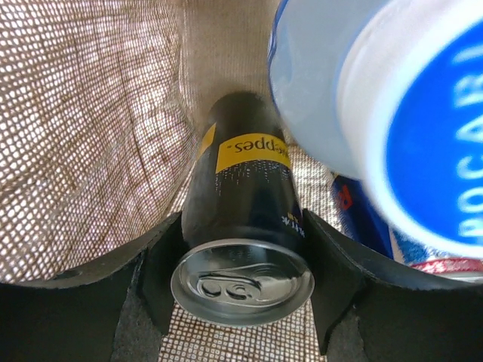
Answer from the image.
measured depth of the can at (242, 275) (centimetres):
10.5
